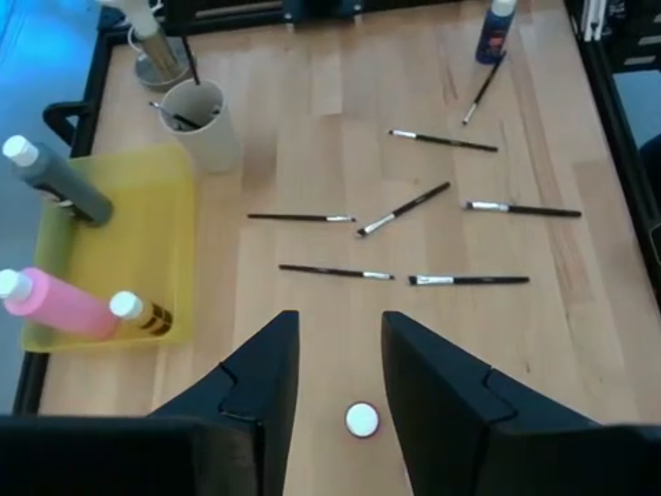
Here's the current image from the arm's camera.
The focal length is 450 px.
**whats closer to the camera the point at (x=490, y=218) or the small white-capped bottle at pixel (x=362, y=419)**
Looks like the small white-capped bottle at pixel (x=362, y=419).

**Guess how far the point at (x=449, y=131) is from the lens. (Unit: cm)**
61.0 cm, roughly.

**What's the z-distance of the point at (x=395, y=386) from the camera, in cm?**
9.4 cm from the camera.

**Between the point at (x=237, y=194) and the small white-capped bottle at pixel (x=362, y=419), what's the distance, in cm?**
approx 34.3 cm

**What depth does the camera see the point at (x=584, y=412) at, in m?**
0.468 m.

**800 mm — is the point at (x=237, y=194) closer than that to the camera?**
yes

